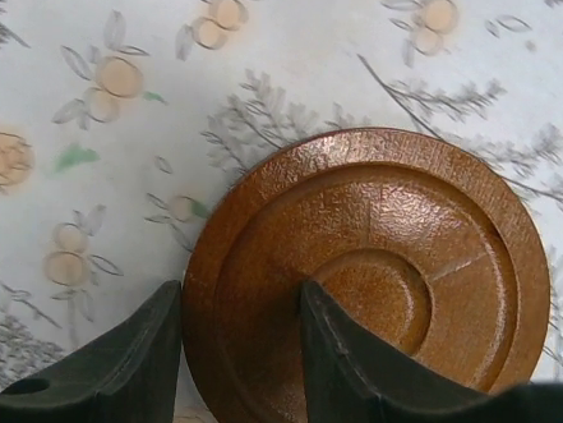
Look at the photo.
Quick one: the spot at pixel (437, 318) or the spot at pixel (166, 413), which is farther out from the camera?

the spot at pixel (437, 318)

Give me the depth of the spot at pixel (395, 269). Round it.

15 cm

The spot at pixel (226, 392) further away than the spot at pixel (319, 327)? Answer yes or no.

yes

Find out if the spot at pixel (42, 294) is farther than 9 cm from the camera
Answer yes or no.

yes

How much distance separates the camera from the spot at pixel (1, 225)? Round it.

15 cm

